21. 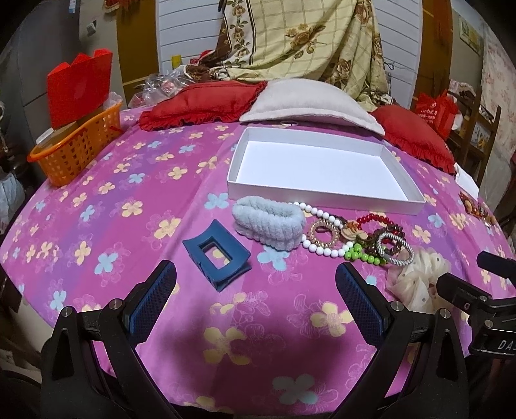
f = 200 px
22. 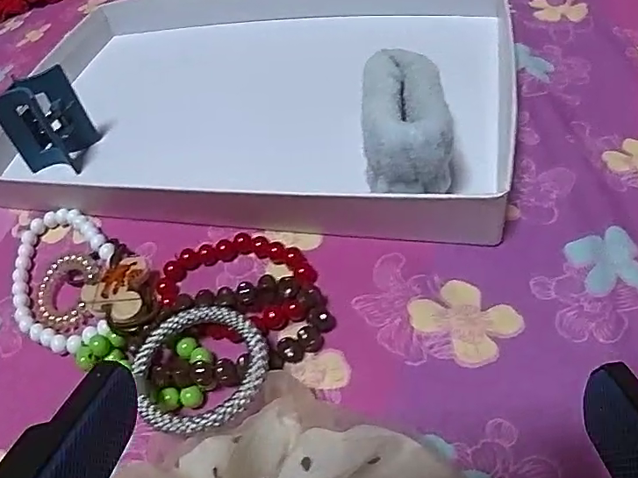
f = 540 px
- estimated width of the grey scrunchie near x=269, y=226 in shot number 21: 5 cm.
